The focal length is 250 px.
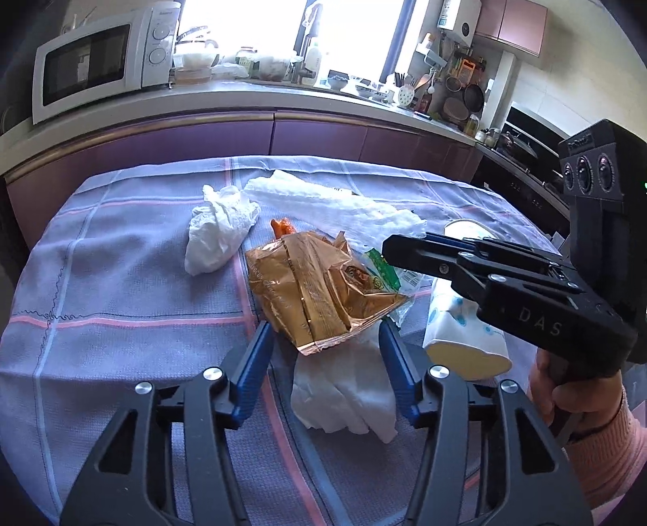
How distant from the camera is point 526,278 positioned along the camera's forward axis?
0.082 m

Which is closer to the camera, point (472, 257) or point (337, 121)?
point (472, 257)

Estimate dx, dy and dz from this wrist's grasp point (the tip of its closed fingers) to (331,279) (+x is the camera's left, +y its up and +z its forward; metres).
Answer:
(-0.003, 0.025, 0.001)

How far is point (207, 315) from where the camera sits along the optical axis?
14.7cm

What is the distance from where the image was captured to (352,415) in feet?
0.339

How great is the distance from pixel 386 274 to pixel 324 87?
1.278 m

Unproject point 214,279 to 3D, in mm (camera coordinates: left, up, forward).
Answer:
(83, -13, 169)

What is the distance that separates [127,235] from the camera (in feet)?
0.547

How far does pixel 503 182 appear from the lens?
4.186 ft

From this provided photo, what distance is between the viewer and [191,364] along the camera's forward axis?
0.389 feet

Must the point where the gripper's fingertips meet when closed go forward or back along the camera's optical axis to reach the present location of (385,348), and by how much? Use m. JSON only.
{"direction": "back", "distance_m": 0.022}

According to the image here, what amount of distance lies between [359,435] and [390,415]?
2.9cm

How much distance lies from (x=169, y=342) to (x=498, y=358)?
21.1 cm

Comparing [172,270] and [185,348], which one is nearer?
[185,348]

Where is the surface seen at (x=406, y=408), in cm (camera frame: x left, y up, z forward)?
(-2.8, -5.1, 7.3)

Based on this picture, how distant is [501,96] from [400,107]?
1.003 metres

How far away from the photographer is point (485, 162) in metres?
1.310

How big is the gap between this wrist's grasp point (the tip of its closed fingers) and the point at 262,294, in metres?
0.043

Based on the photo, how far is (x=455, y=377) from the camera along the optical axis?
0.071 meters

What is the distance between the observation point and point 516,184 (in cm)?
121.6

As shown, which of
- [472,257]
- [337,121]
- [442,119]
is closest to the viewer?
[472,257]

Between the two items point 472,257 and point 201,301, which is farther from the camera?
point 201,301

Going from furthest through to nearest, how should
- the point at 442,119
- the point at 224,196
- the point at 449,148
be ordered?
the point at 442,119
the point at 449,148
the point at 224,196

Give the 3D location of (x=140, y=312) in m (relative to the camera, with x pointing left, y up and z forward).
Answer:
(0.125, -0.035, 0.130)

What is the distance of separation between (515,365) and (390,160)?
0.899 metres

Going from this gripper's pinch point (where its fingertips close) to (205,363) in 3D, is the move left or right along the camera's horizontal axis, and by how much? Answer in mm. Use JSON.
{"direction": "left", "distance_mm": 69}

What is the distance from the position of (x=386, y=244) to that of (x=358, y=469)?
12.8 centimetres
